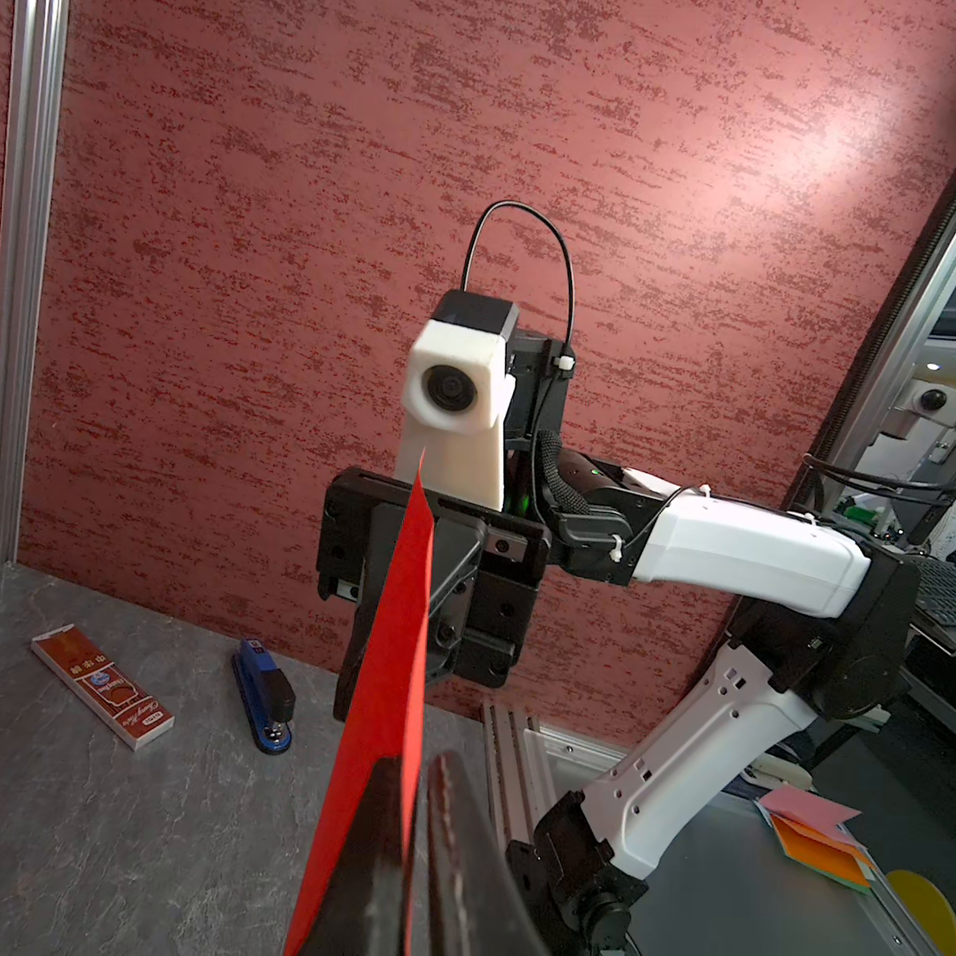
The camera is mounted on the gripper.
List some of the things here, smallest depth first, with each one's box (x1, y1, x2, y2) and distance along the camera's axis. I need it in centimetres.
red and white box: [31, 625, 174, 750], 58.5 cm
blue stapler: [233, 641, 296, 754], 62.5 cm
colored paper stack: [757, 785, 875, 893], 75.2 cm

